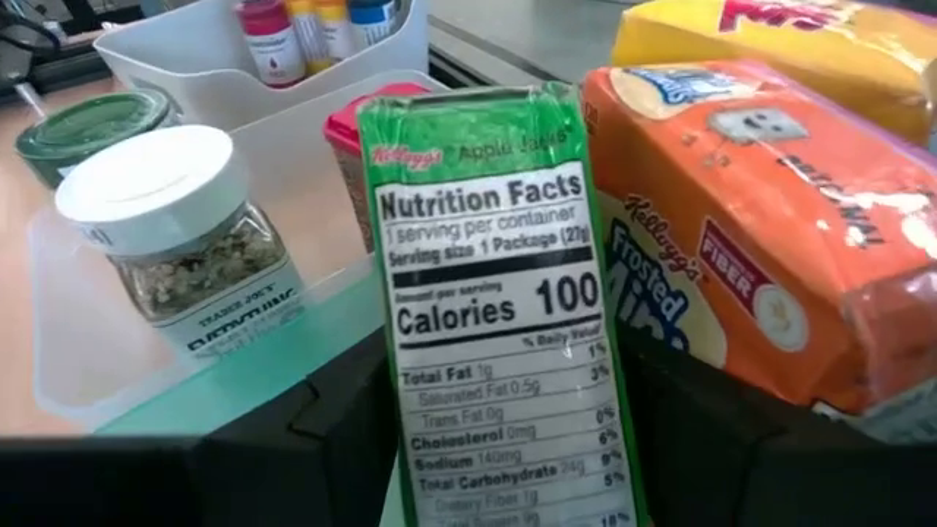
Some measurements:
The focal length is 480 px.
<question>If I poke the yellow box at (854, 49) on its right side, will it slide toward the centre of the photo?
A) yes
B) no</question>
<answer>A)</answer>
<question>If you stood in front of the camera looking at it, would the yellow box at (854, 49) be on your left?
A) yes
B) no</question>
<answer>A)</answer>
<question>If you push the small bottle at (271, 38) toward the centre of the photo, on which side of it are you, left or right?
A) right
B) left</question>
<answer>B)</answer>
